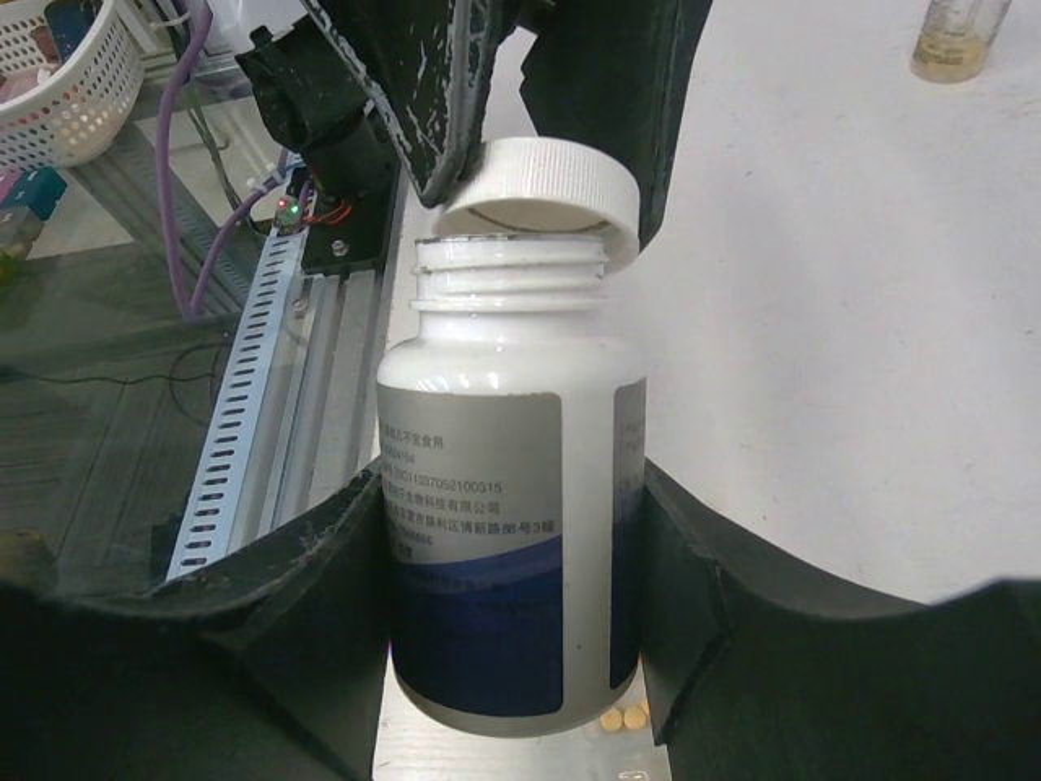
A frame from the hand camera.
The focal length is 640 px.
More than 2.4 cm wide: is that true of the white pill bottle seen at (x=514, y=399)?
Yes.
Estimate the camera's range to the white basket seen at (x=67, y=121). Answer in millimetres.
631 mm.
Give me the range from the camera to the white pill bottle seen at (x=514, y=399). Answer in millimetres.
97 mm.
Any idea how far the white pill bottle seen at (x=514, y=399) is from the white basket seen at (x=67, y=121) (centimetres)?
75.6 cm.
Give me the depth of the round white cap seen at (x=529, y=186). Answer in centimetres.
10.2 cm.
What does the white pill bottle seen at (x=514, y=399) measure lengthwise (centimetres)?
10.0 cm.
